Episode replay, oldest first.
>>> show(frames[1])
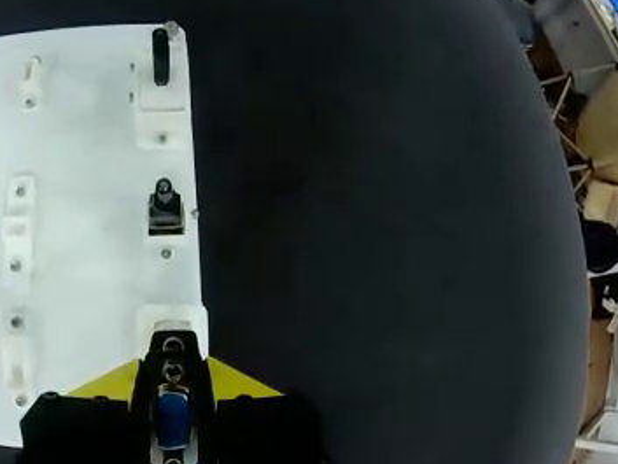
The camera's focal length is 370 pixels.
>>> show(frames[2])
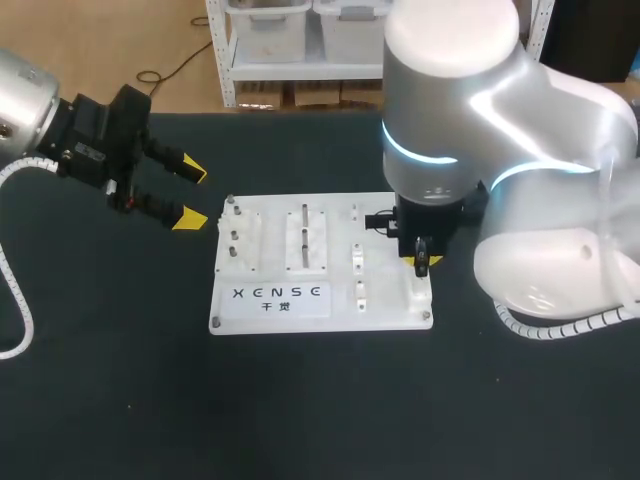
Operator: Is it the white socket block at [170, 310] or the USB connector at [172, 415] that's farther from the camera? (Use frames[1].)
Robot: The white socket block.
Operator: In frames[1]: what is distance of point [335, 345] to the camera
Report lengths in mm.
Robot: 206 millimeters.
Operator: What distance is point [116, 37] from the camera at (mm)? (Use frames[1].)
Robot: 187 millimeters.
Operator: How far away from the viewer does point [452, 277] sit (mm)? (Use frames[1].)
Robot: 251 millimeters.
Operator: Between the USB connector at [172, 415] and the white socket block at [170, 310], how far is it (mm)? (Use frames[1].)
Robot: 88 millimeters.
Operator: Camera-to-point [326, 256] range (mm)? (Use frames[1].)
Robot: 214 millimeters.
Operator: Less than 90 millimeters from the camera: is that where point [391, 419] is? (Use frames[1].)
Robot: No.
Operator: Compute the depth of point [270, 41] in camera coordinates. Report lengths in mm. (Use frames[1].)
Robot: 234 millimeters.
